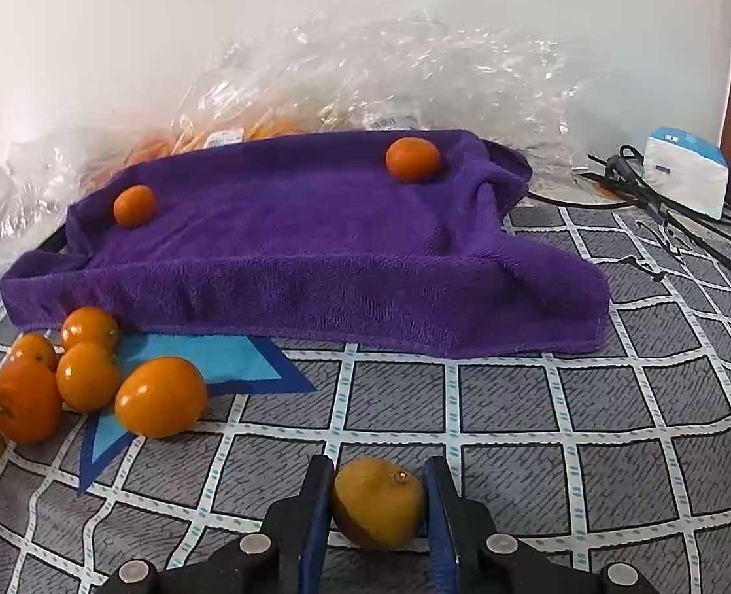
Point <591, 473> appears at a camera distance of 0.11 m.
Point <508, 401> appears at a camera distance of 0.14 m.
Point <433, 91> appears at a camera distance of 0.36 m.
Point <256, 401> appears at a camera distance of 0.15 m.
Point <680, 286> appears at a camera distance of 0.19 m.
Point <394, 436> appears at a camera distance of 0.14 m.
